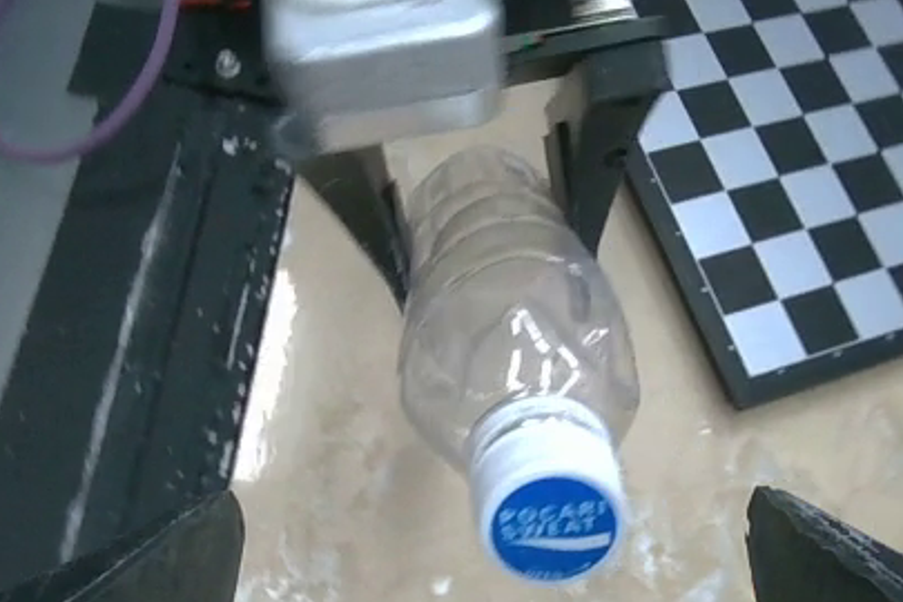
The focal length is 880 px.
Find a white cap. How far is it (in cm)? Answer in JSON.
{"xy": [545, 476], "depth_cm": 16.3}
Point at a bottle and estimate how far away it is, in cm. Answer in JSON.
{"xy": [516, 348], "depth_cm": 19.5}
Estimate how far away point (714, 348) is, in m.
0.46
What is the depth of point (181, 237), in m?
0.46
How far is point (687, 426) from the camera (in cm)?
46.7
